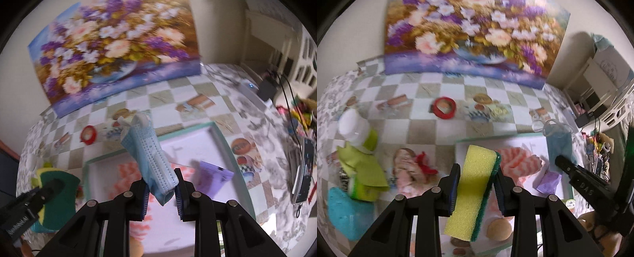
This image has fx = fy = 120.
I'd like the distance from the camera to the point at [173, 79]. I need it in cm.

35.4 centimeters.

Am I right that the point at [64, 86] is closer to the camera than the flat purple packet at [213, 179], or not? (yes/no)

No.

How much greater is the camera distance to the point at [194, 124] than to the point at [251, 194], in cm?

9.4 centimeters.

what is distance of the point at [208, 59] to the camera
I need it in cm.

38.6 centimeters.

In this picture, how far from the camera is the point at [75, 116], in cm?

36.3 centimeters.

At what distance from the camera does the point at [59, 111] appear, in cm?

36.3 centimeters.

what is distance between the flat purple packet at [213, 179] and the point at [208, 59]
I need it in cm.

45.9 centimeters.

